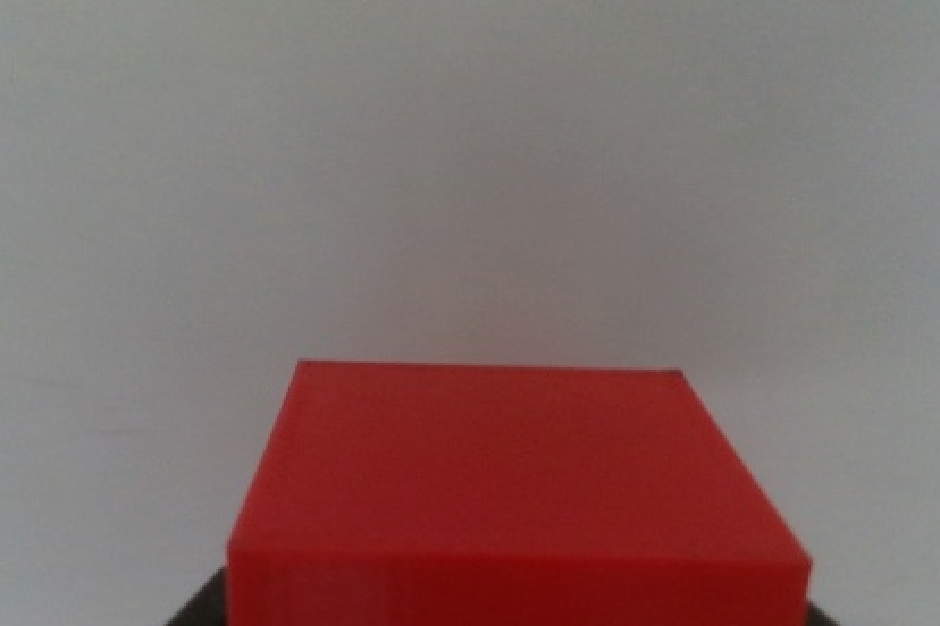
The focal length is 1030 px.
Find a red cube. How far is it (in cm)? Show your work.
Position in the image: (518, 563)
Endpoints: (228, 572), (807, 572)
Span in the image = 807 - 228 = 579 px
Actual span ≈ 5.4 cm
Depth = focal length * actual span / span in the image = 1030 * 5.4 / 579 = 9.6 cm
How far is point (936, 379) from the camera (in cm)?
17.3
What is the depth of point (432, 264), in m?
0.17
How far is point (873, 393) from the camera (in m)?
0.17
